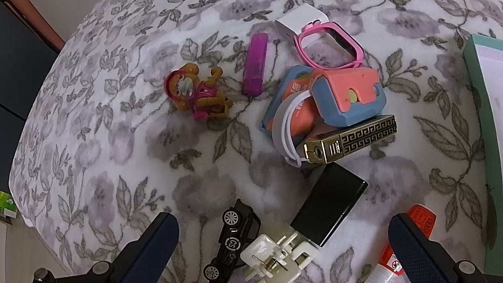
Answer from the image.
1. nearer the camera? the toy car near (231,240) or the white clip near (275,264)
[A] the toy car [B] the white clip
B
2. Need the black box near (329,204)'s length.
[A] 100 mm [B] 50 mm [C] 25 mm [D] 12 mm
B
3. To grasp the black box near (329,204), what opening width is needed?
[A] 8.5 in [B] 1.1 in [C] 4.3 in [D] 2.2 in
B
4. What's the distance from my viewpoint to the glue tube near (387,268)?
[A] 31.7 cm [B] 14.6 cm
B
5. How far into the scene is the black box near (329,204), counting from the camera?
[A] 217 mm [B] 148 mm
B
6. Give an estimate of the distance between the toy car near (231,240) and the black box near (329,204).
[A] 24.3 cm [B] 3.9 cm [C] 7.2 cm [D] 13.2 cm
C
